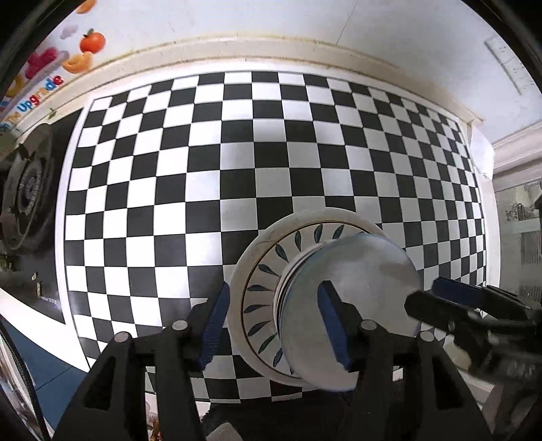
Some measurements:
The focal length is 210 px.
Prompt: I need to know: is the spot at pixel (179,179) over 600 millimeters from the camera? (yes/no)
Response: No.

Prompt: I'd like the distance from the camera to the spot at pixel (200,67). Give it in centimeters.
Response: 25.7 centimeters.

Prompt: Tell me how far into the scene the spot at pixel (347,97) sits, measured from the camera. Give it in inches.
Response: 11.1 inches.

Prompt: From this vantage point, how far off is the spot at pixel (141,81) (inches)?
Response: 9.5 inches.

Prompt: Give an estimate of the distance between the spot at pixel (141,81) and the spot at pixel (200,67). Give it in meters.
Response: 0.111 meters.

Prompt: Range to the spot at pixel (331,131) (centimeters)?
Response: 27.0 centimeters.

